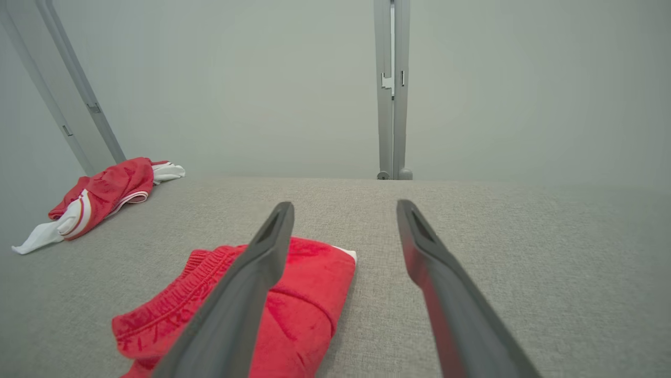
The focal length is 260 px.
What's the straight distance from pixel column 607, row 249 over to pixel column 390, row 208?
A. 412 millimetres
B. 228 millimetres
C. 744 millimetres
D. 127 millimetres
B.
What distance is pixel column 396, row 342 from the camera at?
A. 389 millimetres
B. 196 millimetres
B.
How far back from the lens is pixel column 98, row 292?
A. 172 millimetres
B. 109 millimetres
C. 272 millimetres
C.
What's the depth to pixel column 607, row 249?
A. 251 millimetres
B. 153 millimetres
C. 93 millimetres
A.
